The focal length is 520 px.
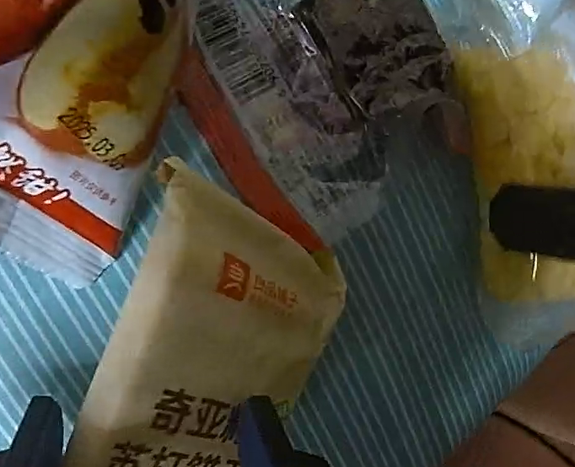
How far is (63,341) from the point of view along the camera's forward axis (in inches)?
4.73

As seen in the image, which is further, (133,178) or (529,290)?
(529,290)

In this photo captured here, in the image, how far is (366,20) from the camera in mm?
143

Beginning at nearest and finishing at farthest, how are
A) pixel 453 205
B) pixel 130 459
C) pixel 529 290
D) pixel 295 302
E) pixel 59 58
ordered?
pixel 59 58 < pixel 130 459 < pixel 295 302 < pixel 529 290 < pixel 453 205

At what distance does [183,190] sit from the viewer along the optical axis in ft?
0.367

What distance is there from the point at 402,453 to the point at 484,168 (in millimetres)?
94

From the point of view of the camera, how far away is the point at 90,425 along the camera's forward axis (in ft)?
0.328

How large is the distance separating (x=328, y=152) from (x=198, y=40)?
1.88 inches

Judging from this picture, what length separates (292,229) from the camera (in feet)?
0.468

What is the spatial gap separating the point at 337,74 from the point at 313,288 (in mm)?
60

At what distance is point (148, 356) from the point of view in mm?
102

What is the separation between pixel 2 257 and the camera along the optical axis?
0.114 meters

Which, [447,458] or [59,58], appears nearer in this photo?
[59,58]

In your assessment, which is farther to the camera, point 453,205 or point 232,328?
point 453,205

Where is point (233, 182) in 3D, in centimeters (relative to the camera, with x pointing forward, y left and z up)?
(13.7, 1.4, 1.3)

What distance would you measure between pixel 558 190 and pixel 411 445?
9.6 cm

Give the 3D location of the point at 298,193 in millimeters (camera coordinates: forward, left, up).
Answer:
(145, -3, 11)

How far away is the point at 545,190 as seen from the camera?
4.67 inches

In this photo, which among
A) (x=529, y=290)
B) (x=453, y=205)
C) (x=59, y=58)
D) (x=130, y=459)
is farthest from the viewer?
(x=453, y=205)

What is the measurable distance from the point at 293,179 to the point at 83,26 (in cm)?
7.8

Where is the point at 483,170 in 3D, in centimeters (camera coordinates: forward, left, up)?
(15.4, -6.2, 2.0)

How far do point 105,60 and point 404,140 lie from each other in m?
0.101

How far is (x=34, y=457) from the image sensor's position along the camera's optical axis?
82 mm
